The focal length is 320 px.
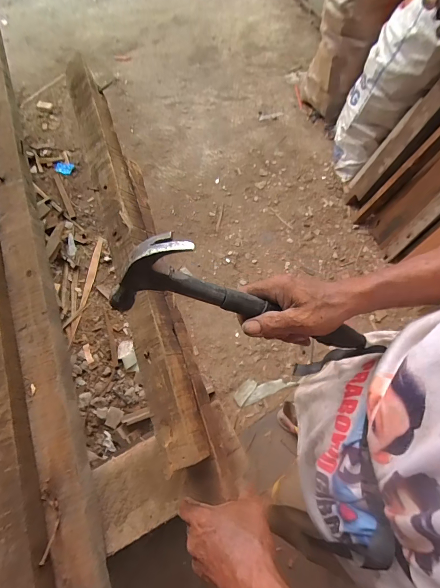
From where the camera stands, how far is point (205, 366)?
1316 mm

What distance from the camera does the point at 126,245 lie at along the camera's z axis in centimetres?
47.0

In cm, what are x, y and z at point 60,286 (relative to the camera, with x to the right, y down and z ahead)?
(-71.4, -3.3, 143.0)

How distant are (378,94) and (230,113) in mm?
831

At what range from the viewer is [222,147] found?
68.34 inches

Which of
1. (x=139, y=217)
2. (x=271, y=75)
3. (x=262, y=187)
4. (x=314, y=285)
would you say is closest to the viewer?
(x=314, y=285)

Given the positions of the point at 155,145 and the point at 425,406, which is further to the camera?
the point at 155,145

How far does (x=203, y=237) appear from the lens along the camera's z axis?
5.130ft

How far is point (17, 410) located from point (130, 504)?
0.654 ft

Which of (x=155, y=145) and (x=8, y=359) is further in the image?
(x=155, y=145)

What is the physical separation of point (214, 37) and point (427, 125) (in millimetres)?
1609

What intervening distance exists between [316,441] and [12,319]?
483mm

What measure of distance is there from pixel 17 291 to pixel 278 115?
171.9 centimetres

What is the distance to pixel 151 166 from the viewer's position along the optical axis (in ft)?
5.530

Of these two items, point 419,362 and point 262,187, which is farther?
point 262,187

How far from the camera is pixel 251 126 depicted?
178.2 cm

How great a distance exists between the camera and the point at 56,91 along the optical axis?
1.811 m

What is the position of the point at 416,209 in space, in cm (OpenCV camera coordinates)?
(78.2, -33.5, 127.3)

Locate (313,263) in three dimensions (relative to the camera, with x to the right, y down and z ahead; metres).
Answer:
(0.437, -0.143, 1.484)

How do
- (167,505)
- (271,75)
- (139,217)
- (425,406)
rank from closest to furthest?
(425,406), (167,505), (139,217), (271,75)

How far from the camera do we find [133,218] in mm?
488

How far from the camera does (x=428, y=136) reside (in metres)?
1.080

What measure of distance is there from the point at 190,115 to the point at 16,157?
1.434 meters
